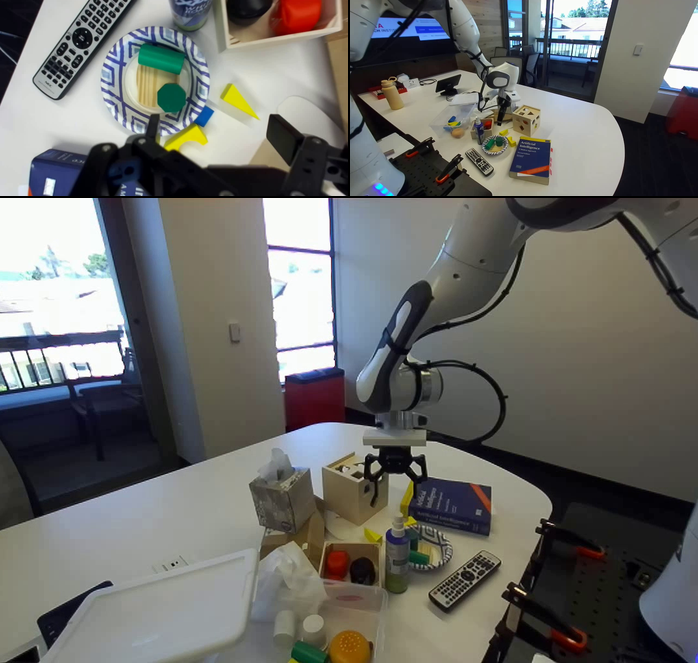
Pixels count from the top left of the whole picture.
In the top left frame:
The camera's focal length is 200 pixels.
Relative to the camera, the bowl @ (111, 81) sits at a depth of 29.1 centimeters.
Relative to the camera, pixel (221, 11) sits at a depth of 24.0 centimeters.
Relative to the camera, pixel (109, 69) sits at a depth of 28.3 centimeters.
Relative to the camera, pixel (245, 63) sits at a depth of 30.1 centimeters.
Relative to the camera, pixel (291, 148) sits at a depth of 12.7 centimeters.
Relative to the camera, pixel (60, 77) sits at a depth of 29.3 centimeters.
